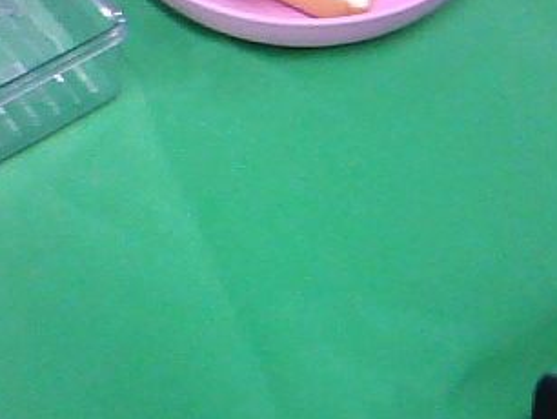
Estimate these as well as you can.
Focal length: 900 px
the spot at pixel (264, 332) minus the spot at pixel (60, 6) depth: -8cm.
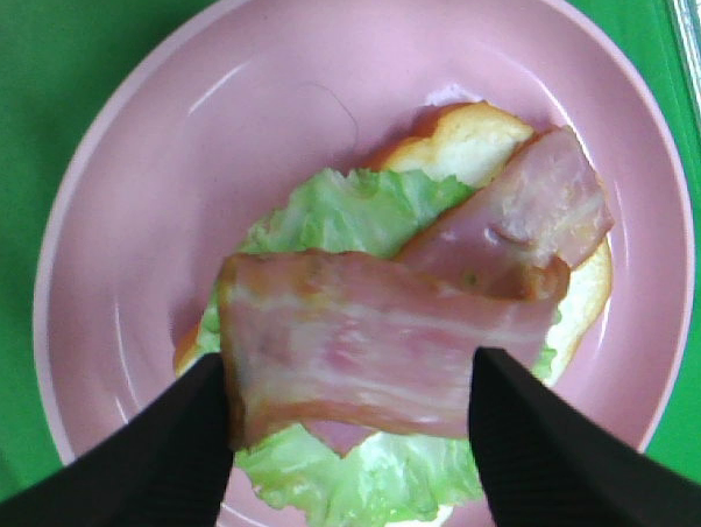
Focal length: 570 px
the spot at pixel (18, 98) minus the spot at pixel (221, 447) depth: 5cm.
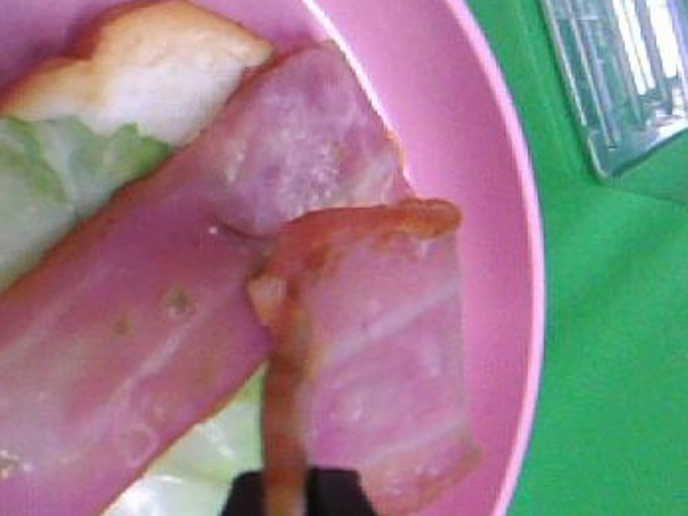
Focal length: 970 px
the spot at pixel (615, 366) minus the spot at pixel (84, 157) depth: 12cm.
